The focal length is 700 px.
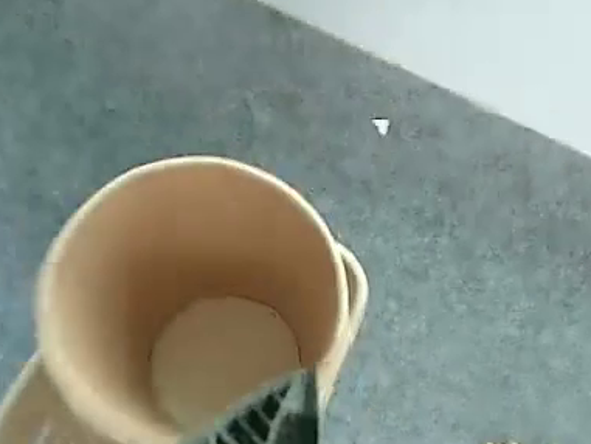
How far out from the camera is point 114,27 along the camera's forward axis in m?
0.452

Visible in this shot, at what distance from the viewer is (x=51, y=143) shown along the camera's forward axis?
16.09 inches

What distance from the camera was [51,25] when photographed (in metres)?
0.449

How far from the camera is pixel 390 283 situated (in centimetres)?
38.4

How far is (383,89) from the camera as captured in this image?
450 mm

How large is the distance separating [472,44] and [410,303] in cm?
16.6

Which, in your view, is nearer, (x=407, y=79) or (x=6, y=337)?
(x=6, y=337)

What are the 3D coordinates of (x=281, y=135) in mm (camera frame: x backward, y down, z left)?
(-424, -51, 8)

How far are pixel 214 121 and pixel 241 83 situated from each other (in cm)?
3.3

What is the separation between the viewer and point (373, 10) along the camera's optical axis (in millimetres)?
442

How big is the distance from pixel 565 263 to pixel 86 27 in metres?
0.322

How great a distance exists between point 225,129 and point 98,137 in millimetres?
70

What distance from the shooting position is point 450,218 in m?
0.407

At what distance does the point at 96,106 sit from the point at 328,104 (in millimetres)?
135

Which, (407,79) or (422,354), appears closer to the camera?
(422,354)

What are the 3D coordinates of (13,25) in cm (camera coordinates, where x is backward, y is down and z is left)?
(-44.7, -11.6, 16.7)

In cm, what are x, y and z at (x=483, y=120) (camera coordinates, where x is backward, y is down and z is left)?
(-44.6, -6.6, -12.1)

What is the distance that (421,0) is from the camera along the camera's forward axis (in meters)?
0.420

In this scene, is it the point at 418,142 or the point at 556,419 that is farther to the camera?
the point at 418,142

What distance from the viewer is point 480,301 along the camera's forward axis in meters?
0.382

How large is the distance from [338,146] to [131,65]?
0.133m
